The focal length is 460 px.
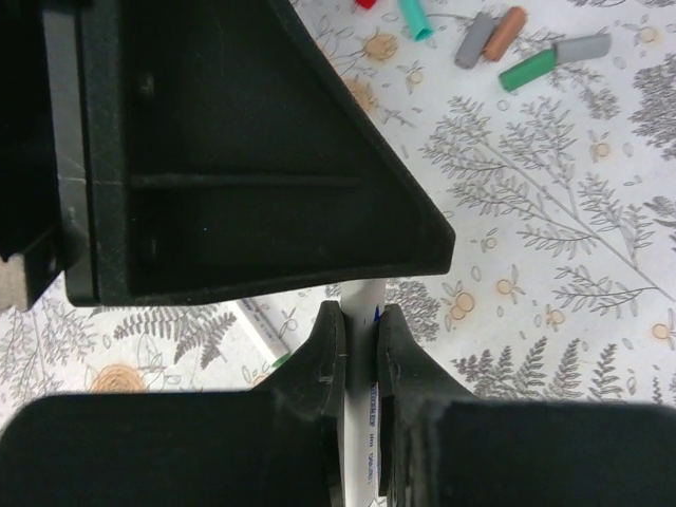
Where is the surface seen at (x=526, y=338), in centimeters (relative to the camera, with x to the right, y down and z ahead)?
(10.8, 4.9, 25.4)

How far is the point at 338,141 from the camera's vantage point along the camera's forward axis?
3.94 inches

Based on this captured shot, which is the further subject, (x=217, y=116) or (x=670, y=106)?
(x=670, y=106)

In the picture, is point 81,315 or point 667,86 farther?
point 81,315

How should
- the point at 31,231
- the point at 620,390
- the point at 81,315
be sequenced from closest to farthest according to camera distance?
the point at 31,231
the point at 620,390
the point at 81,315

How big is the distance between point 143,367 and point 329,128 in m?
0.256

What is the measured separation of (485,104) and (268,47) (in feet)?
0.691

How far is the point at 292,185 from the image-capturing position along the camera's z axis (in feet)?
0.320

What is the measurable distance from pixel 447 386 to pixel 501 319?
19.3 cm

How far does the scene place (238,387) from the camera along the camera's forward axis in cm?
28.6

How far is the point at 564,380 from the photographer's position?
249 mm

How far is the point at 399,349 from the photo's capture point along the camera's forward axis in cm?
10.1

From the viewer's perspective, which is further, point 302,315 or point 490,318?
point 302,315

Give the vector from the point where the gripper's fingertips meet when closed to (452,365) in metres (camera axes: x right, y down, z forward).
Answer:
(0.058, 0.046, 0.113)

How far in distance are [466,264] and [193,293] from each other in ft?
0.661

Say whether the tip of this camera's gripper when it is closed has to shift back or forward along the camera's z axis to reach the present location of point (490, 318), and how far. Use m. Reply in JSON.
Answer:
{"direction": "forward", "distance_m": 0.110}

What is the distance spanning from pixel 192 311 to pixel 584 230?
0.794 ft

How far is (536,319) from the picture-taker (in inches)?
10.00

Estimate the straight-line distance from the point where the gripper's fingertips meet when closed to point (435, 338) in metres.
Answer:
0.129

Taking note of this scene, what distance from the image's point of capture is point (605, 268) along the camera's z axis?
9.78 inches

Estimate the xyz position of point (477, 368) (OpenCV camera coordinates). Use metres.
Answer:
(0.081, 0.066, 0.259)

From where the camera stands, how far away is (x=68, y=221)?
0.254 ft

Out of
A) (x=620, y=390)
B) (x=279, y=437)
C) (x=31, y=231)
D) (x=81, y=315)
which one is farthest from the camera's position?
(x=81, y=315)

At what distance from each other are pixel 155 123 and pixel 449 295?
0.686 ft

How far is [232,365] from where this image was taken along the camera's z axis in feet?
0.944

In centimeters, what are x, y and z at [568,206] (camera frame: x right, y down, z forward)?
(13.3, -2.7, 25.5)

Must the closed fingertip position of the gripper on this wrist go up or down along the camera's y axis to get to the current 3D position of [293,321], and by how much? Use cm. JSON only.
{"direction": "down", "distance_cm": 2.2}
